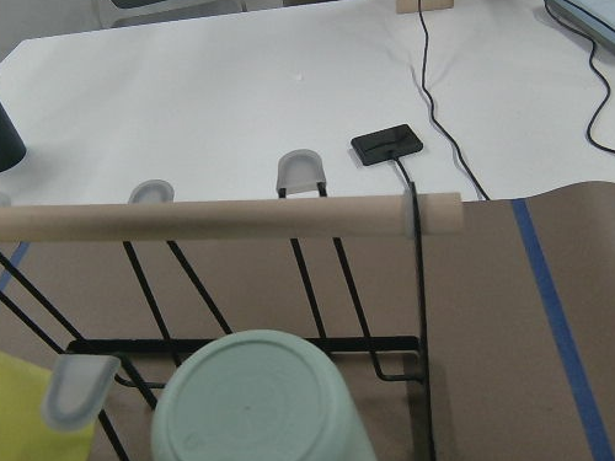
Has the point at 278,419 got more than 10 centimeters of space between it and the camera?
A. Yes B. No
A
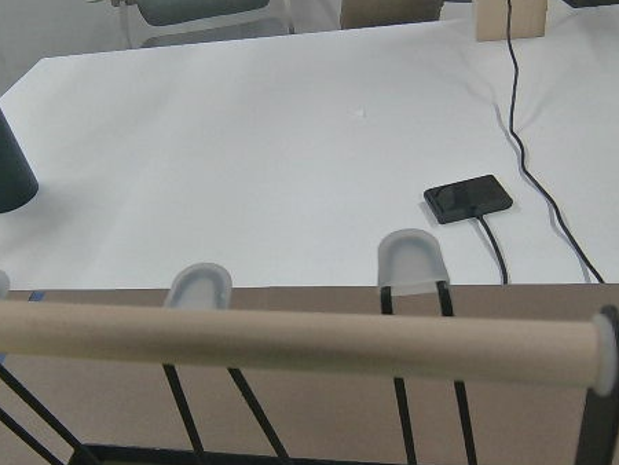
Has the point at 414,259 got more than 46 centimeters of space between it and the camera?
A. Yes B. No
B
